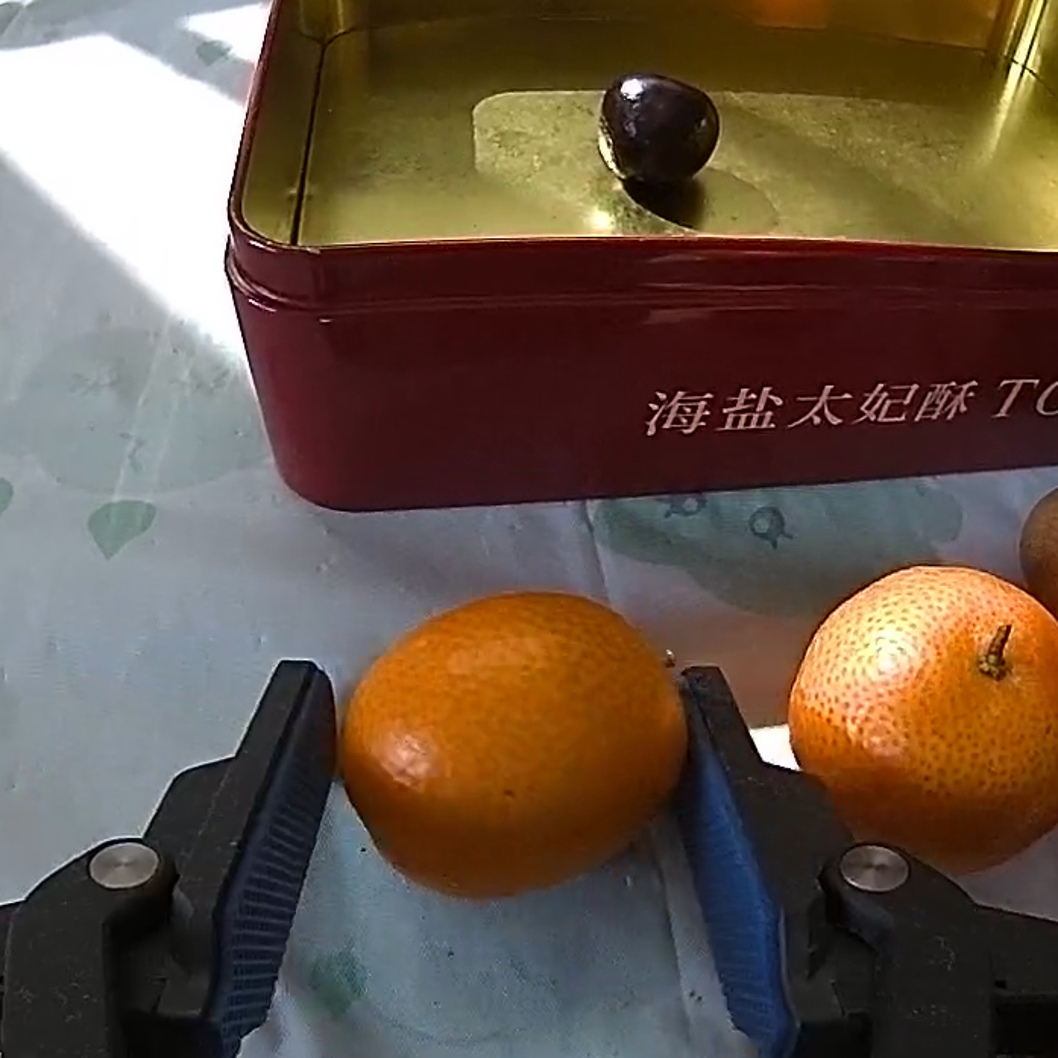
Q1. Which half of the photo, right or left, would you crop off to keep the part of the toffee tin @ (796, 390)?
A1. left

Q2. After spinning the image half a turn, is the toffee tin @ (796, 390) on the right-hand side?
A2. no

